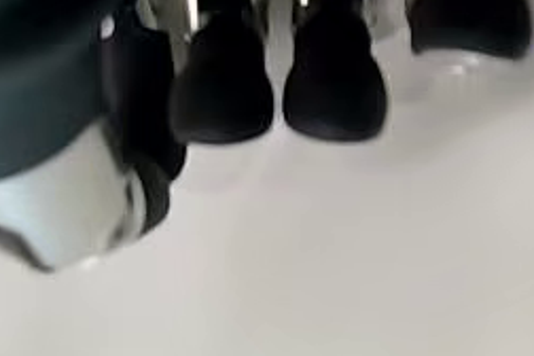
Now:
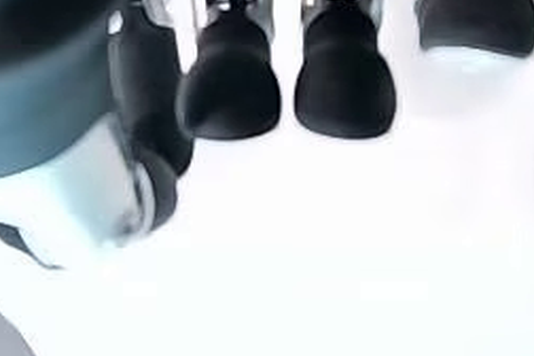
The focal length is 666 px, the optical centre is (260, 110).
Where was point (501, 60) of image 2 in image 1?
moved
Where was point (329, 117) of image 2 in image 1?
on the gripper
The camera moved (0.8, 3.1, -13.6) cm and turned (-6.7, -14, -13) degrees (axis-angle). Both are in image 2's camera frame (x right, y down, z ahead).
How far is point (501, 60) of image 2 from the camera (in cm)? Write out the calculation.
Match in image 1: it moved, so can't triangulate
Depth by eye ≈ 12.0 cm
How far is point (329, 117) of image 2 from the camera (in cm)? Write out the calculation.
Match in image 1: it moves with the camera, so can't triangulate
Depth by eye ≈ 12.6 cm
